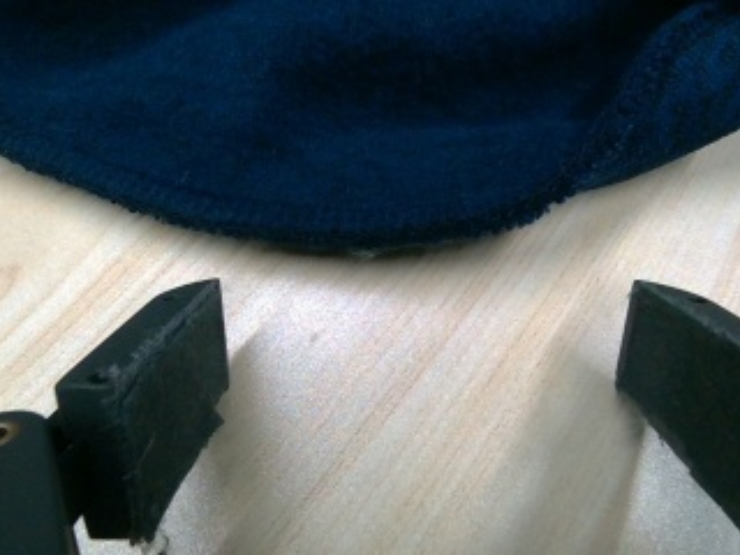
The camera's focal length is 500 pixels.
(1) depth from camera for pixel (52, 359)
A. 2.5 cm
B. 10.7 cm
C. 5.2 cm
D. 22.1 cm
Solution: B
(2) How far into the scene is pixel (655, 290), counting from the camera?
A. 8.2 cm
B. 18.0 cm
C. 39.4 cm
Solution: A
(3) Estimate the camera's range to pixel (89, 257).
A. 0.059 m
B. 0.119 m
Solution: B
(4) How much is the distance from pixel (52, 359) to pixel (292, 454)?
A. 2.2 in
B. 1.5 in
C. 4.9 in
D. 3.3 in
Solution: A
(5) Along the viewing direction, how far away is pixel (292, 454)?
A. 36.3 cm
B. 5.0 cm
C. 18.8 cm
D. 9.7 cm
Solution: D
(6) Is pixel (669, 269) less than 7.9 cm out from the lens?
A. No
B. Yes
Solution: A
